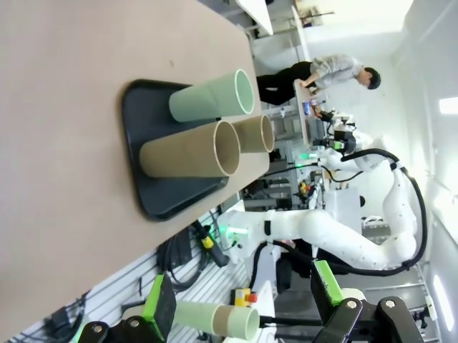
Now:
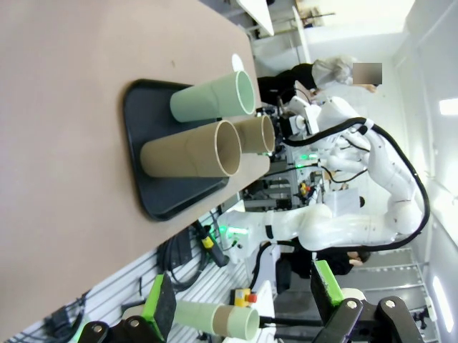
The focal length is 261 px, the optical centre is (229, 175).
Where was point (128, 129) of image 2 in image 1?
[127, 130]
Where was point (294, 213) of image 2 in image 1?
[294, 214]
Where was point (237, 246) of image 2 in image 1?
[237, 246]
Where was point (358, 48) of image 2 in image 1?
[358, 47]
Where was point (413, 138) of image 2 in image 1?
[413, 137]
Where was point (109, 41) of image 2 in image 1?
[108, 41]
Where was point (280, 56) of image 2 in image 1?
[279, 55]
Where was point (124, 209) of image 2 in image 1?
[124, 209]
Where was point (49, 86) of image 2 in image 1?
[47, 87]
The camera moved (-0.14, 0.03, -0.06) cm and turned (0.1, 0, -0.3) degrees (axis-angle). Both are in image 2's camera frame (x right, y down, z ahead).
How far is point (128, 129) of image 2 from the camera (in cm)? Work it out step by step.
Same point in image 1: (127, 130)
Lens distortion: too large to triangulate
Depth by eye ≈ 40.2 cm
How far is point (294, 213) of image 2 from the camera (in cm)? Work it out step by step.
Same point in image 1: (294, 214)
Lens distortion: small
Corrected for the turn = (294, 214) rotated by (-0.1, 0, 0.3) degrees = (294, 215)
Shift in y = 215 - 213 = 2 px, too small to triangulate
Depth by eye ≈ 90.6 cm
